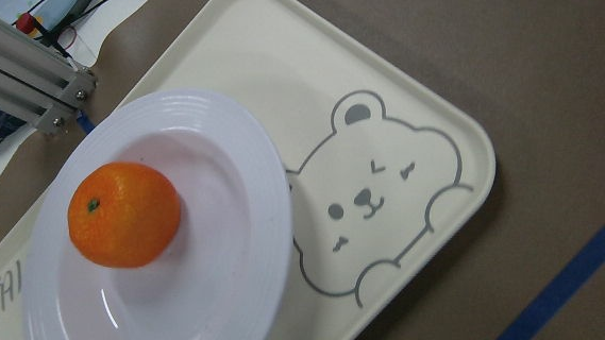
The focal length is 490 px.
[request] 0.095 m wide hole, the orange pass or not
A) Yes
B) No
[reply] A
